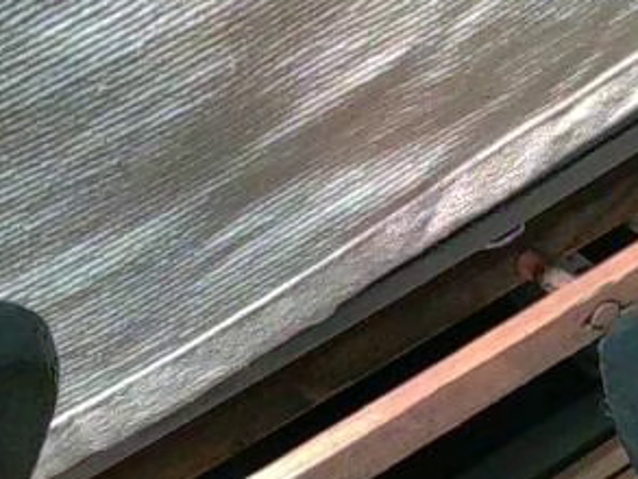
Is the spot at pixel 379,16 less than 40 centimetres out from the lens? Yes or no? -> Yes.
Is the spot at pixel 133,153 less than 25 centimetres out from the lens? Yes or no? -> Yes.
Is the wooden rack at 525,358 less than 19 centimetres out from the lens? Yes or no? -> No.
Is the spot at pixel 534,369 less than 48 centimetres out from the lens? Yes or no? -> Yes.
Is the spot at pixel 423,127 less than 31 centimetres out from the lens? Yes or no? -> Yes.
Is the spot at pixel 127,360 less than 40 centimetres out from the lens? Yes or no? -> Yes.
